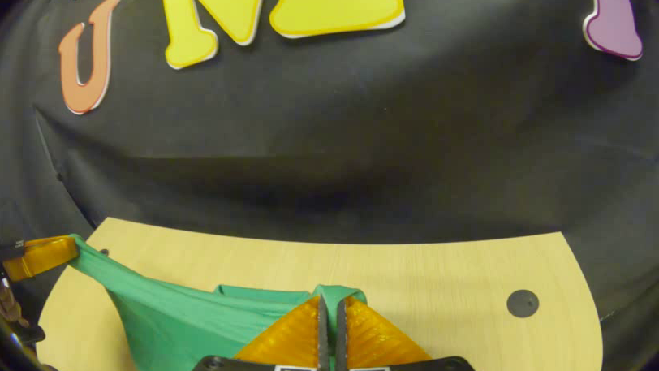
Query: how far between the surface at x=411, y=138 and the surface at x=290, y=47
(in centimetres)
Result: 19.4 cm
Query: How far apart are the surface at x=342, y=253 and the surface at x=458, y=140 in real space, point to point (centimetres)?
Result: 25.7 cm
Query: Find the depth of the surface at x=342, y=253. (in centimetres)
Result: 41.0 cm
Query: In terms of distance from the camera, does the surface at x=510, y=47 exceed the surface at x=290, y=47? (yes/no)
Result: no
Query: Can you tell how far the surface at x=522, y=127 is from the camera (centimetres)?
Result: 26.8 cm
